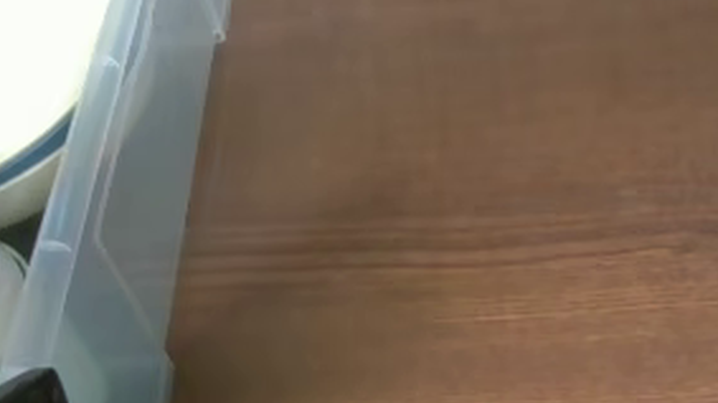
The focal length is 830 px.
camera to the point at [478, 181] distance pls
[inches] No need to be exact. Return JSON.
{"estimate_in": 16}

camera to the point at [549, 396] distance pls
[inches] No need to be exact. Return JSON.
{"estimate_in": 14}

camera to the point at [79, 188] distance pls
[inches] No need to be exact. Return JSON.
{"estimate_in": 11}

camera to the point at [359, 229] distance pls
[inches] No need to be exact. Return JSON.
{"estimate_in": 16}

